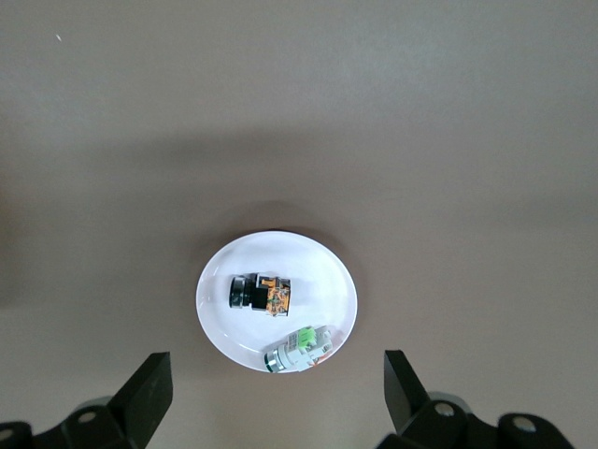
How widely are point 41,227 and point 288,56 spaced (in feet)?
1.093

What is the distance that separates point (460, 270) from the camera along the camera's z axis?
415mm

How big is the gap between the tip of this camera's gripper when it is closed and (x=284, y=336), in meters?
0.290

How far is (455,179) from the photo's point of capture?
0.381 meters

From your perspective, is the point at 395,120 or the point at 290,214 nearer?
the point at 395,120

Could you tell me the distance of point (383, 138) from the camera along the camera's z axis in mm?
369

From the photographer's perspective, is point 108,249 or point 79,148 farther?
point 108,249

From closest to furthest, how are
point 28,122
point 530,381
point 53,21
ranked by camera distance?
point 53,21 < point 28,122 < point 530,381

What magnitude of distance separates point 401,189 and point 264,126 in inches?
6.21

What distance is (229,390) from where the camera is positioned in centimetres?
47.7

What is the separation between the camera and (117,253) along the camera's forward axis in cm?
41.6

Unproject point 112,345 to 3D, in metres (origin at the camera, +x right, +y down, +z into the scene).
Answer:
(-0.240, 0.152, 0.457)

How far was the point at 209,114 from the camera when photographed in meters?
0.365

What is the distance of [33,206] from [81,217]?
0.054m

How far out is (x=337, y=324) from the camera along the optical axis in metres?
0.432

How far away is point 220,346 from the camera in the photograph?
0.434 m

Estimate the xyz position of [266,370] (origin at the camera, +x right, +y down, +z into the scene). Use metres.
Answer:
(-0.042, 0.177, 0.440)

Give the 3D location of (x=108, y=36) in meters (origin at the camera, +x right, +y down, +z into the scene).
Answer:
(-0.184, -0.181, 0.344)

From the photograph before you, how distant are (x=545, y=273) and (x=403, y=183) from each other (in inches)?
7.98

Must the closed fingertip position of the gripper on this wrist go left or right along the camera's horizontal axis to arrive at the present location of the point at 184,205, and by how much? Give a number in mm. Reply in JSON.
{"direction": "left", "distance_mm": 117}

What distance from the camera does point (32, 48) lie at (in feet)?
1.141

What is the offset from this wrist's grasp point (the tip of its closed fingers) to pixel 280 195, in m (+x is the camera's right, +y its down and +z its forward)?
(-0.011, -0.092, 0.228)

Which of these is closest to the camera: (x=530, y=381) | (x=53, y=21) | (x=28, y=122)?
(x=53, y=21)

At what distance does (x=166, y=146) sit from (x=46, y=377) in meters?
0.360

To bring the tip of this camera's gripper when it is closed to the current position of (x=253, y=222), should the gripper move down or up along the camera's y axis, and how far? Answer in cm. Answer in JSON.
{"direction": "up", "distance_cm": 6.4}

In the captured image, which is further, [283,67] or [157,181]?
[157,181]

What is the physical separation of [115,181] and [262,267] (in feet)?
0.607
